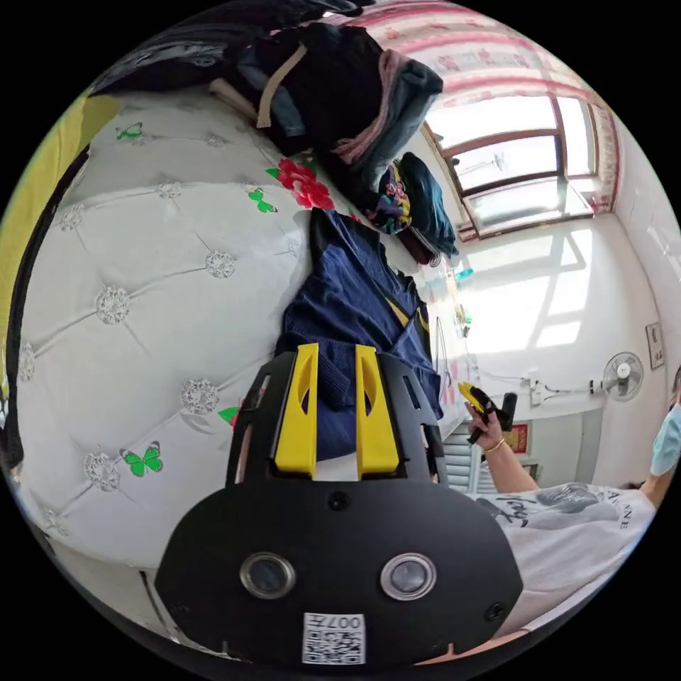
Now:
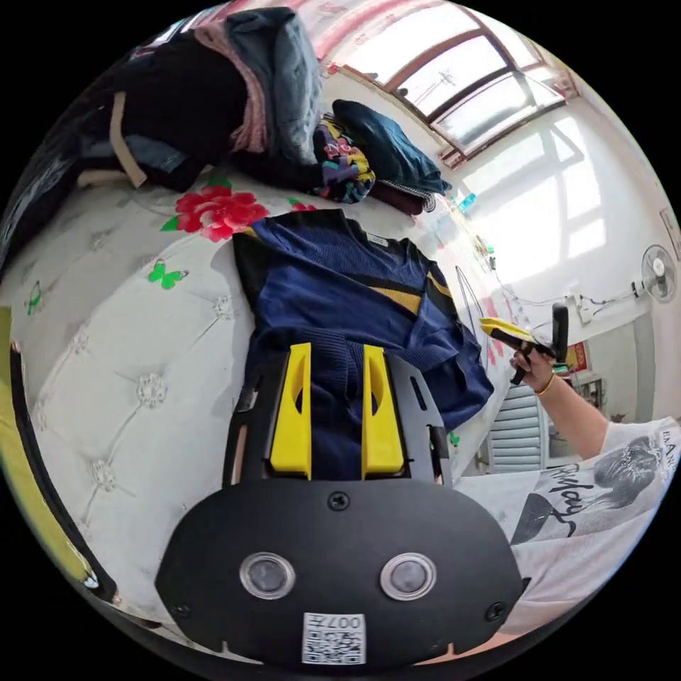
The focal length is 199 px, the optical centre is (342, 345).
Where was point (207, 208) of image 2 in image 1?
[298, 179]
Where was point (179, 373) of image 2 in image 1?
[249, 267]
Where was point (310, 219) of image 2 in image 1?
[358, 228]
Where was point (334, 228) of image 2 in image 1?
[369, 243]
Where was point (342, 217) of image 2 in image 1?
[378, 239]
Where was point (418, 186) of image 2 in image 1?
[435, 242]
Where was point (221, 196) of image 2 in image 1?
[309, 177]
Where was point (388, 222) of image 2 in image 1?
[402, 260]
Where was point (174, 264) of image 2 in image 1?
[269, 199]
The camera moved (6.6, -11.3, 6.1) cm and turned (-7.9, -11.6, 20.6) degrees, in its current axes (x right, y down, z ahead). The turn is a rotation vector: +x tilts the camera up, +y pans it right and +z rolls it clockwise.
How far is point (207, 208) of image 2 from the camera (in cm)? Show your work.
In image 1: (298, 179)
Lens distortion: too large to triangulate
Estimated depth ≈ 22.3 cm
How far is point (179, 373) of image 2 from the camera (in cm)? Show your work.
In image 1: (249, 267)
Lens distortion: too large to triangulate
Estimated depth ≈ 16.1 cm
